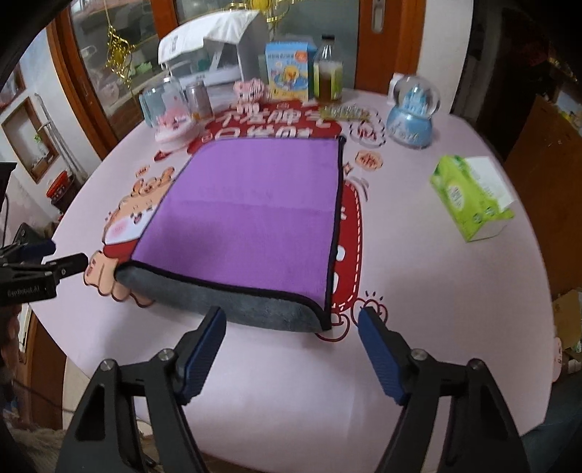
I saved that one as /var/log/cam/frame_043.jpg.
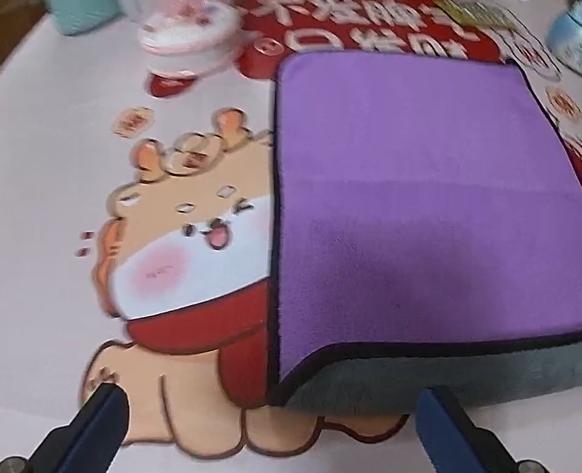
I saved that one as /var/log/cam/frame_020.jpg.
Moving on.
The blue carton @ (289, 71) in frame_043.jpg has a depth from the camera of 44.5cm.
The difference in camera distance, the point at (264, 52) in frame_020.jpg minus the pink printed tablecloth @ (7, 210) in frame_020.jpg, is 9.4cm.
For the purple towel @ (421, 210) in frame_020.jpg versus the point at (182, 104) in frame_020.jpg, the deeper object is the point at (182, 104) in frame_020.jpg.
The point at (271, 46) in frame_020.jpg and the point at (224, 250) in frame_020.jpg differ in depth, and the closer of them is the point at (224, 250) in frame_020.jpg.
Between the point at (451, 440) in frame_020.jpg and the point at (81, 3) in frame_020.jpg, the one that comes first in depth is the point at (451, 440) in frame_020.jpg.
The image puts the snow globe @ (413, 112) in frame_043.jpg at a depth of 32.7cm.
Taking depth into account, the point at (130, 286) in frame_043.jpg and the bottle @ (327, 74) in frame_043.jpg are 58.1cm apart.
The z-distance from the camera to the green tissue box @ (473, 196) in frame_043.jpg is 23.2cm.
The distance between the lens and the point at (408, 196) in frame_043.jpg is 31.2cm.
